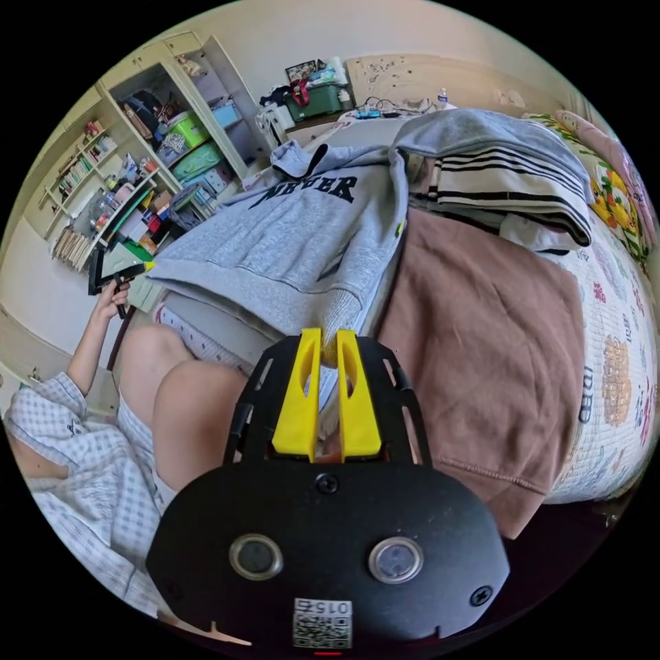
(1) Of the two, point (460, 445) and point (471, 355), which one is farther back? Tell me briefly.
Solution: Point (471, 355), by depth.
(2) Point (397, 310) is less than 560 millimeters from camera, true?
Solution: Yep
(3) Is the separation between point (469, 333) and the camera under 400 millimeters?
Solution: Yep
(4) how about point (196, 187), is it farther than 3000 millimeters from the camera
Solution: Nope
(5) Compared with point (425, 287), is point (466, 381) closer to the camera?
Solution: Yep
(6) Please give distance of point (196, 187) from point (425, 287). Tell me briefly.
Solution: 2436 millimeters or so.
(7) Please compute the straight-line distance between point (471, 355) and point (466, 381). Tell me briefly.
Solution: Around 39 millimeters, point to point.
